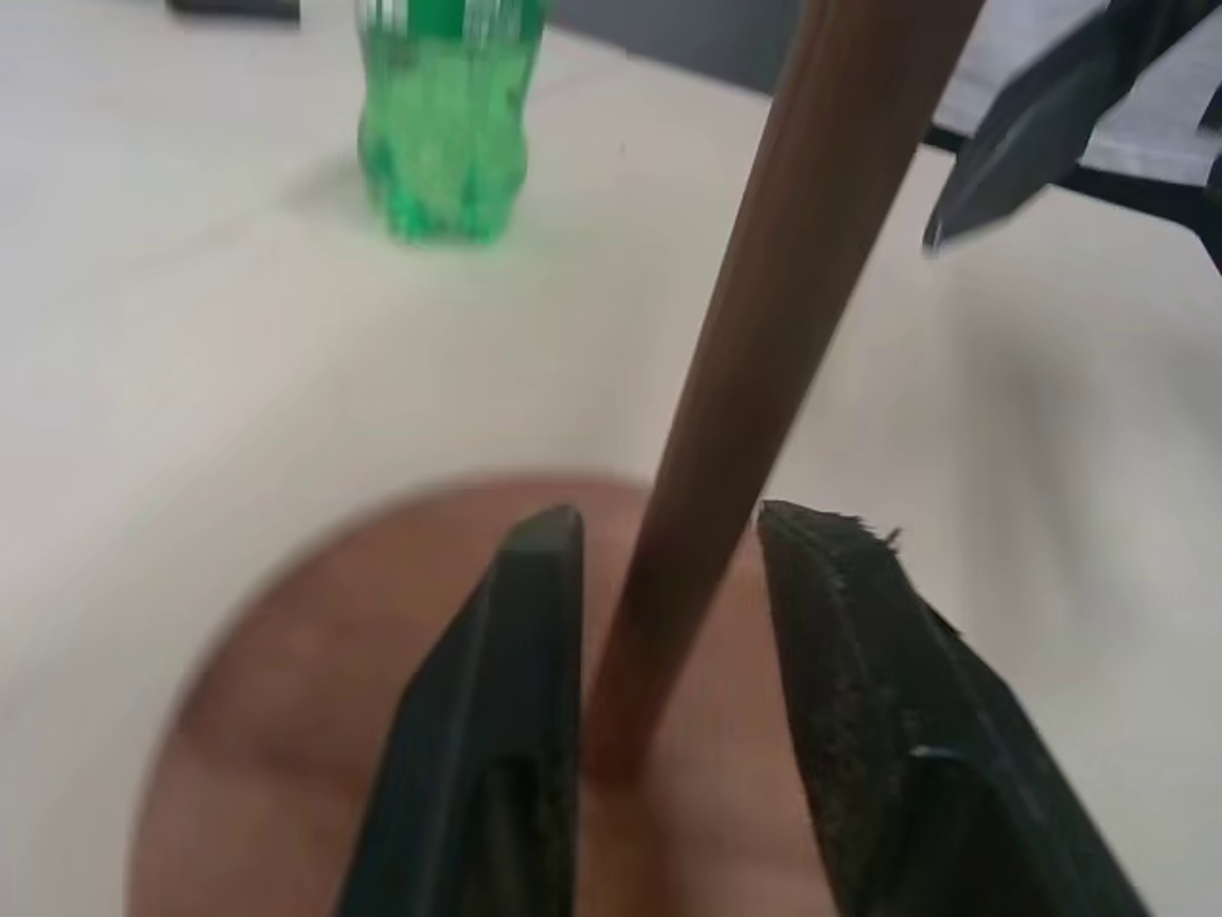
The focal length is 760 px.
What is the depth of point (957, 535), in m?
0.21
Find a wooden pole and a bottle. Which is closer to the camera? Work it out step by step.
Wooden pole: at (871, 62), depth ≈ 5.1 cm
Bottle: at (447, 62), depth ≈ 23.1 cm
Depths: 5.1 < 23.1
Closer: wooden pole
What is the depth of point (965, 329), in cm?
31.1
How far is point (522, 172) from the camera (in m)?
0.28
